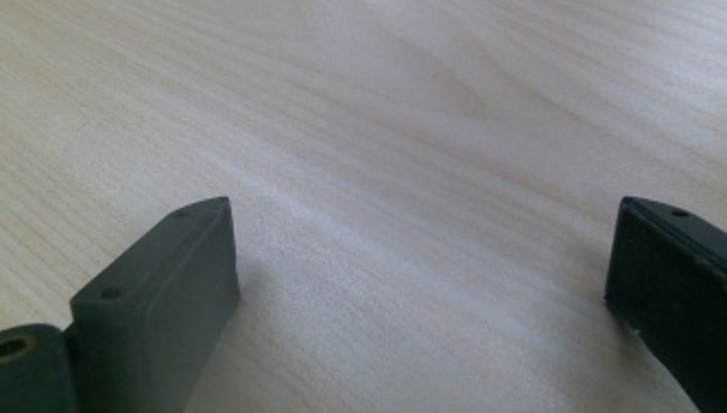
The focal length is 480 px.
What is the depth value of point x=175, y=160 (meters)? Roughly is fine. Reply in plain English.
I'd estimate 0.12 metres.
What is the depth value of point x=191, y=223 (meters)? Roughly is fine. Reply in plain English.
I'd estimate 0.08 metres.
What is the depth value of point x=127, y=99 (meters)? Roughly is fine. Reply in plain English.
I'd estimate 0.13 metres.
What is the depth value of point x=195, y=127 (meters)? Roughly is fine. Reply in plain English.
I'd estimate 0.12 metres.
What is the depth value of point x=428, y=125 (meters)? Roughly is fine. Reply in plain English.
I'd estimate 0.12 metres.
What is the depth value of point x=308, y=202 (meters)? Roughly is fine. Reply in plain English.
I'd estimate 0.11 metres.
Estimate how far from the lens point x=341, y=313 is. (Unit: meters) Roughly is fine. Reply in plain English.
I'd estimate 0.10 metres.
